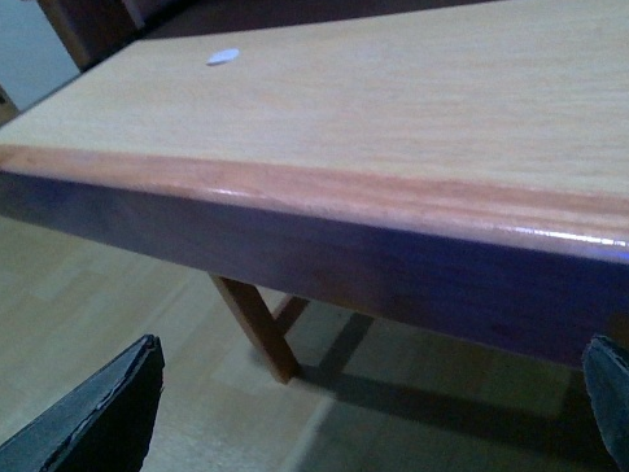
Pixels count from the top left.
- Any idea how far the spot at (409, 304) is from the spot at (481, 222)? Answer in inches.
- 1.6 in
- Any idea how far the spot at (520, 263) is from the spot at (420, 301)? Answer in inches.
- 1.4 in
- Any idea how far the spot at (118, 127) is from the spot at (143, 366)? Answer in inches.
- 10.7 in
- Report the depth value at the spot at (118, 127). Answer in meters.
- 0.330 m
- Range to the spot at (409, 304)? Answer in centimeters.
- 15.3 cm
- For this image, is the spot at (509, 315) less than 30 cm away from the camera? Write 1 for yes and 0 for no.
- 1
